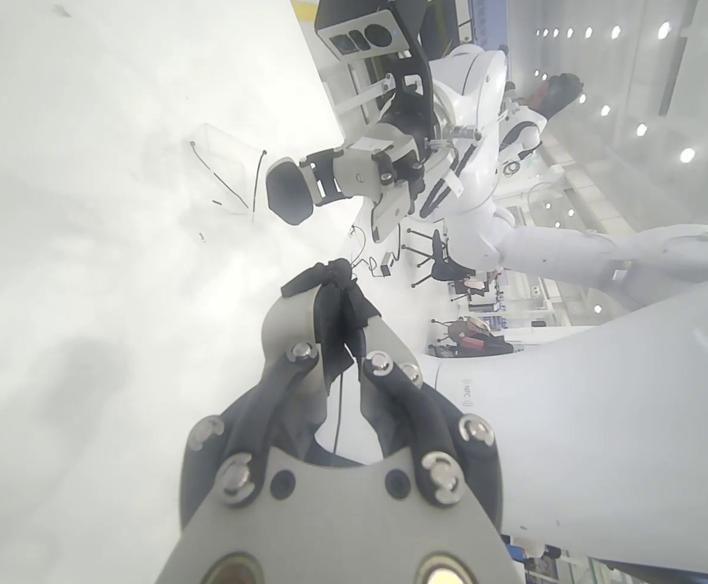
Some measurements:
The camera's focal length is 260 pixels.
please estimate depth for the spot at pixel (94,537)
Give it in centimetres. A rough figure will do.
The estimated depth of the spot at pixel (94,537) from the camera is 21 cm.
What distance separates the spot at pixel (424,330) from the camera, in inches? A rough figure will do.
The distance between the lens and the spot at pixel (424,330) is 143 in.
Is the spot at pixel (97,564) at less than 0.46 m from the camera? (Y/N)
Y
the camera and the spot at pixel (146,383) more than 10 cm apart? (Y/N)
Y
